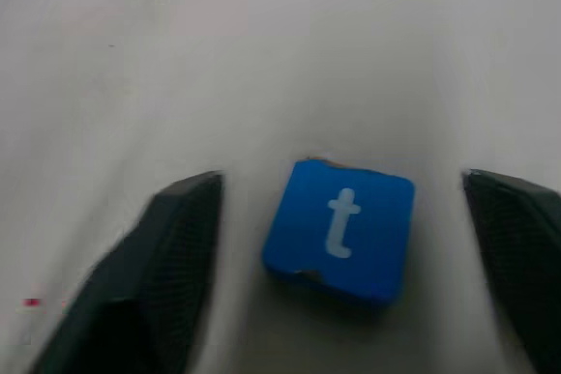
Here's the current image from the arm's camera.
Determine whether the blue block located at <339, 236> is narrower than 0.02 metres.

no

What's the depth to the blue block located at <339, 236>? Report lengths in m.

approx. 0.086 metres

